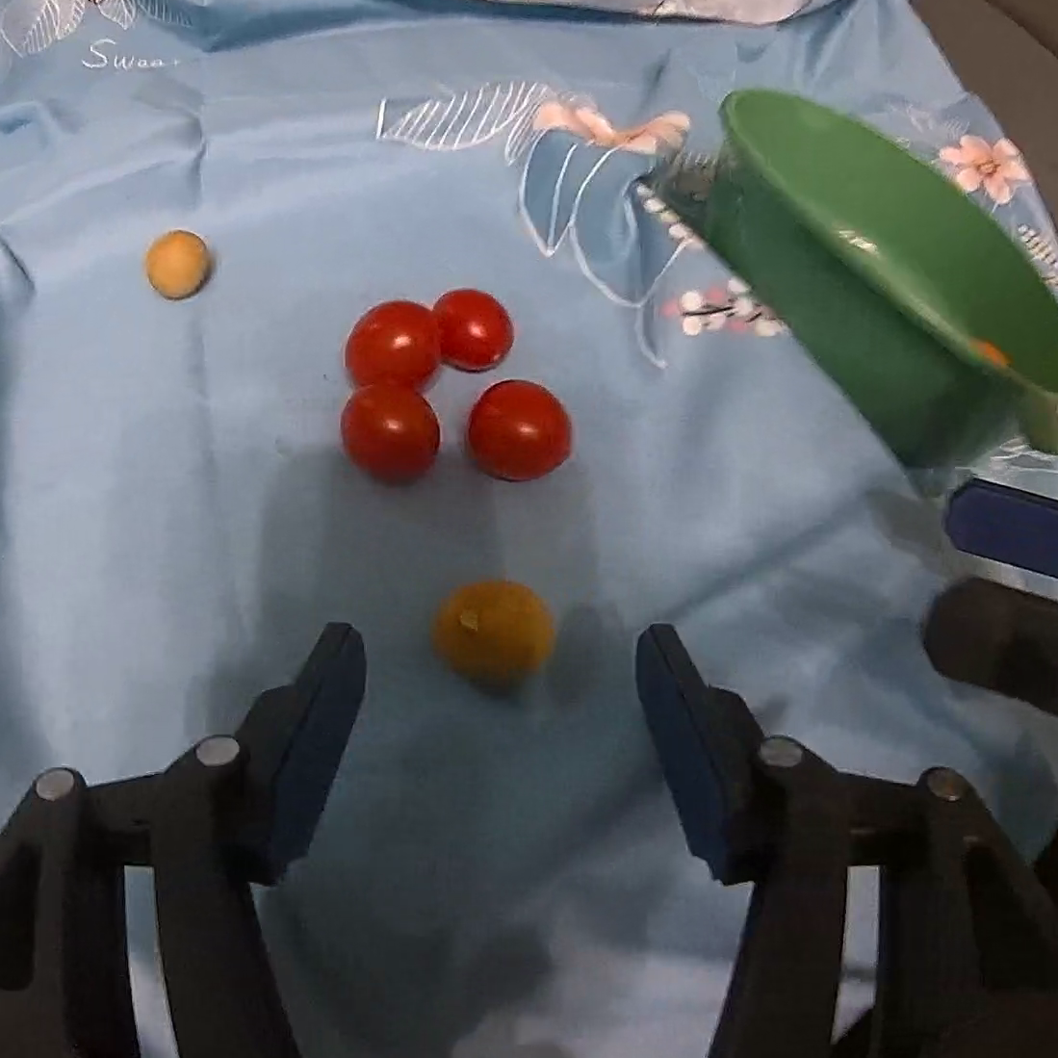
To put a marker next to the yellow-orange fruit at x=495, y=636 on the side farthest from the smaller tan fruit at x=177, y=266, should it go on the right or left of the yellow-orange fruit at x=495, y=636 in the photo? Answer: right
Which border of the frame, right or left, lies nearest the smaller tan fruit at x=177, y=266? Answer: left
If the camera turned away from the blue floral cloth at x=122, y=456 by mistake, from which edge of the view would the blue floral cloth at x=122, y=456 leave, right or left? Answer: left
